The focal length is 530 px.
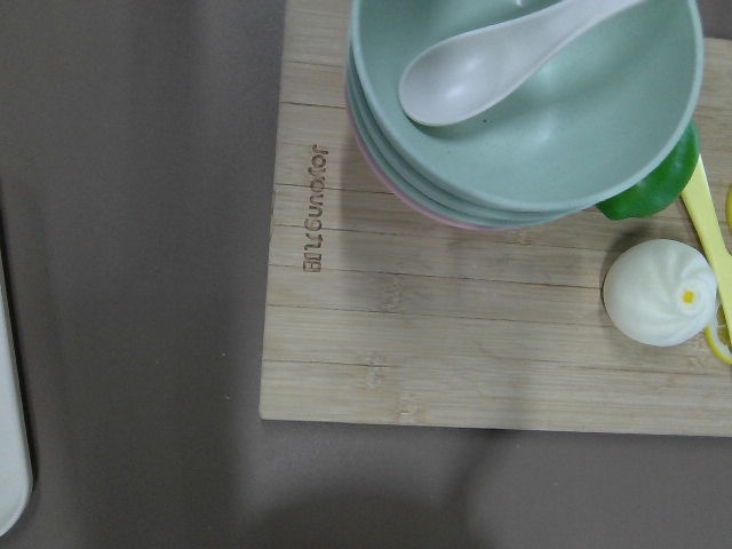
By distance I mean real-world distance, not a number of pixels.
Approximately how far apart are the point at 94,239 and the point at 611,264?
0.298 metres

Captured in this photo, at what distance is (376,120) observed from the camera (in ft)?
0.629

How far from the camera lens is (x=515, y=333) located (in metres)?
0.306

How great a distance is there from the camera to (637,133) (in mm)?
216

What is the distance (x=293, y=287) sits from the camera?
0.964ft

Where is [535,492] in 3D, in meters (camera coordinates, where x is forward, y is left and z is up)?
(0.322, -0.103, -0.134)

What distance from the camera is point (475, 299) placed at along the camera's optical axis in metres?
0.303

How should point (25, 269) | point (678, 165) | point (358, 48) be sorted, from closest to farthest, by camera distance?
point (358, 48)
point (678, 165)
point (25, 269)

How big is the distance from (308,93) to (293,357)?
146mm

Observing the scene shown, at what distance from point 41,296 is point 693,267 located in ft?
1.179

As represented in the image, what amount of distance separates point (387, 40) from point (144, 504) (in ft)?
0.923

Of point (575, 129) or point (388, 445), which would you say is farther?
point (388, 445)

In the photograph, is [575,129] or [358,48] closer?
[358,48]

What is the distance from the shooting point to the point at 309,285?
0.295 metres

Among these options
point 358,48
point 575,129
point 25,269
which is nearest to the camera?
point 358,48

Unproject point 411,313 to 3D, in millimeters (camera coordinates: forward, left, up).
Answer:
(300, -25, -23)

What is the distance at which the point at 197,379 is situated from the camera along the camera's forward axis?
0.305m

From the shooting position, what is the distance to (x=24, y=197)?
0.969 ft

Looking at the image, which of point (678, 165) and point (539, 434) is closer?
point (678, 165)

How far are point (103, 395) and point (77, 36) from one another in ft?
0.666

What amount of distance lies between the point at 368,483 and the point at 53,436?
183 millimetres

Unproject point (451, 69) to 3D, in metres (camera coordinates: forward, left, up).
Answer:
(0.233, -0.037, 0.090)

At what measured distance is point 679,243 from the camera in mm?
294
